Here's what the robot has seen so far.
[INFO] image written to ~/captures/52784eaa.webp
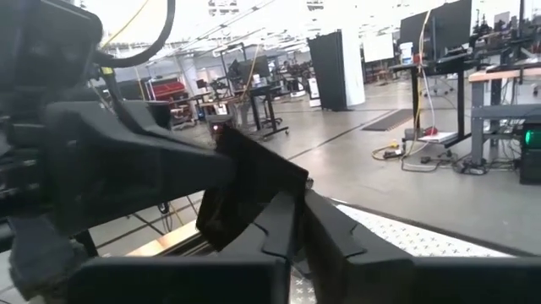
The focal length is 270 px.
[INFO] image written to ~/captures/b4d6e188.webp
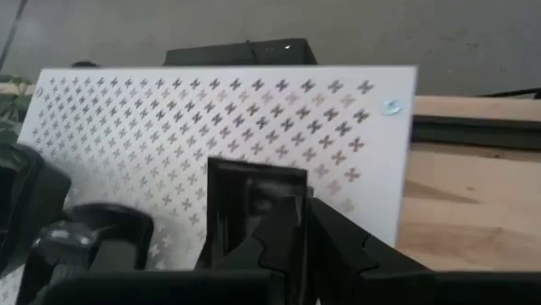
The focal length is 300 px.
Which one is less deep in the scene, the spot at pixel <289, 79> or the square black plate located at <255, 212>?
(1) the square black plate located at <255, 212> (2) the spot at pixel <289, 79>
(1) the square black plate located at <255, 212>
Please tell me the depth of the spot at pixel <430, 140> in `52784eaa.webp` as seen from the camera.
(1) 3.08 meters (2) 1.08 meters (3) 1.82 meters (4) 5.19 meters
(1) 3.08 meters
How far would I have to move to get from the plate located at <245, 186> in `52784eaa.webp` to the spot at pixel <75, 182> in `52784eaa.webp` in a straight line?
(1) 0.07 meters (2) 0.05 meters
(1) 0.07 meters
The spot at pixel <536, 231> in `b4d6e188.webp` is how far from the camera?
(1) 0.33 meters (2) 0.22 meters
(2) 0.22 meters
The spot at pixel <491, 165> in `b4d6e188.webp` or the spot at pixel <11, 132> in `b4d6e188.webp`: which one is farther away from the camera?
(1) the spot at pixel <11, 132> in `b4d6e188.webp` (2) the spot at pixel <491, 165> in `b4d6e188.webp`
(1) the spot at pixel <11, 132> in `b4d6e188.webp`
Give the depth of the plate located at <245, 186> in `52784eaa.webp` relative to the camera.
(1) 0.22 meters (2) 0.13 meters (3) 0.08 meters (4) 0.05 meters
(2) 0.13 meters
